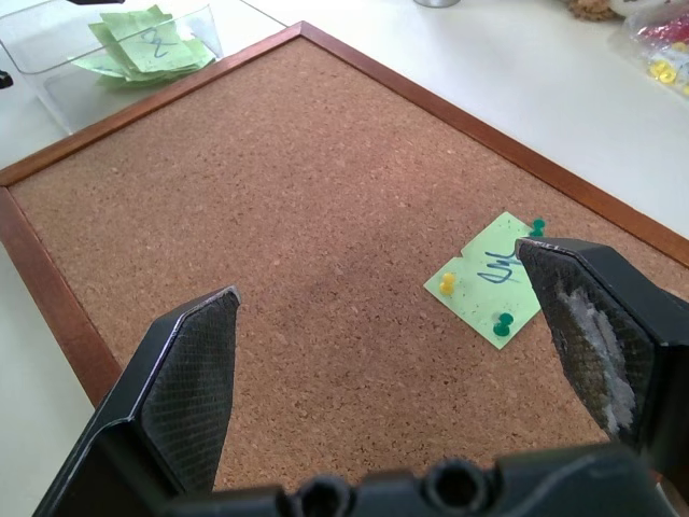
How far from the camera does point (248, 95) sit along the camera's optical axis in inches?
13.19

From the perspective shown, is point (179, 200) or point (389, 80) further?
point (389, 80)

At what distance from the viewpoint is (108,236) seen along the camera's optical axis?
0.26 metres

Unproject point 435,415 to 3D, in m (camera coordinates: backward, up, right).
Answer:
(-0.197, -0.073, 0.044)

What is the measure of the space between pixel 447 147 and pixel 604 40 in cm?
22.5

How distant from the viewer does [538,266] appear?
9.2cm

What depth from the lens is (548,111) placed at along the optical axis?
1.088 feet

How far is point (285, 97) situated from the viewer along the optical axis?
0.33m

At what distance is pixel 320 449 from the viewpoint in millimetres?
190

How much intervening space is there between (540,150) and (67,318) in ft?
1.06

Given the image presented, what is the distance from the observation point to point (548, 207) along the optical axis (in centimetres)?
26.5

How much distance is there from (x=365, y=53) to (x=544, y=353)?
30.0 centimetres

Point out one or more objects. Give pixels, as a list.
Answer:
- clear box (108,49)

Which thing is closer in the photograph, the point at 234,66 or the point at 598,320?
the point at 598,320

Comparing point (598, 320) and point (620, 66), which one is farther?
point (620, 66)

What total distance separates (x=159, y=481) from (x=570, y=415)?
0.19 metres

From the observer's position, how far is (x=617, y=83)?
13.82 inches

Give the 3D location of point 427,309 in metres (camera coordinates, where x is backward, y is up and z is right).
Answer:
(-0.227, -0.027, 0.047)
